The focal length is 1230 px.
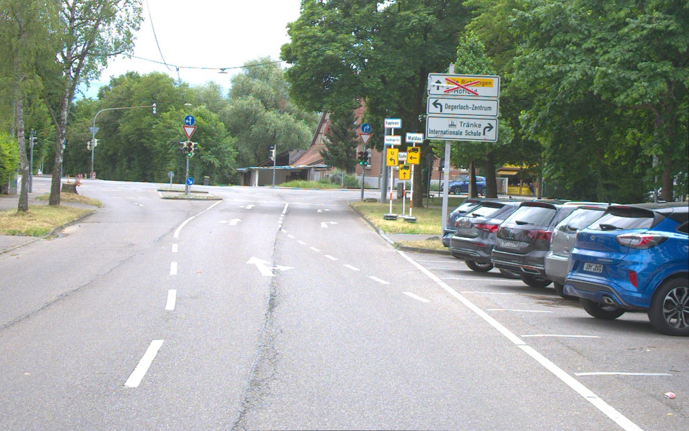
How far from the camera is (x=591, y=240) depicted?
48.0 ft

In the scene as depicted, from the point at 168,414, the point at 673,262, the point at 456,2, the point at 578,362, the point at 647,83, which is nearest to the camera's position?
the point at 168,414

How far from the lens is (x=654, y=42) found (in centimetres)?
2696

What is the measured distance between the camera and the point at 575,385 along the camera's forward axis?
9.69 metres

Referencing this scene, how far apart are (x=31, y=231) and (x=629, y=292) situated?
23022 mm

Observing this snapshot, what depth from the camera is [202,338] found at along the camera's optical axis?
42.1 feet

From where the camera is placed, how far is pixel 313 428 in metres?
8.06

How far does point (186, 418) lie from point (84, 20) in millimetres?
38244

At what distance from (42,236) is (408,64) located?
26.5 m

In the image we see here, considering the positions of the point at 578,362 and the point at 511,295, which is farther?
the point at 511,295

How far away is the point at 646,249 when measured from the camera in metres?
13.8

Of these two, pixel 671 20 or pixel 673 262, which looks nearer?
pixel 673 262

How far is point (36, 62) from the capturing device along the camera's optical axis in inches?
1544

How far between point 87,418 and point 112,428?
37cm

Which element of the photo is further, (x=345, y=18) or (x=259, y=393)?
(x=345, y=18)

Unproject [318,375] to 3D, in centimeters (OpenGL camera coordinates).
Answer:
(-20, -135, -1021)

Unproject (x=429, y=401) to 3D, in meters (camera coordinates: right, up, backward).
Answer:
(0.64, -1.38, -9.00)

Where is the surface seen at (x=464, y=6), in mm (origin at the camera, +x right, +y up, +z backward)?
(5998, 9913, -60063)

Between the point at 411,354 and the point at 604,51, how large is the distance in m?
17.7

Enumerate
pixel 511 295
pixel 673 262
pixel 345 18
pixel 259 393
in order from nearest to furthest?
pixel 259 393 < pixel 673 262 < pixel 511 295 < pixel 345 18

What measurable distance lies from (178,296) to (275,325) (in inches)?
158

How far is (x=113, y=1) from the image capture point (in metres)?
43.6

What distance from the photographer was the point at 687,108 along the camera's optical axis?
2672 centimetres
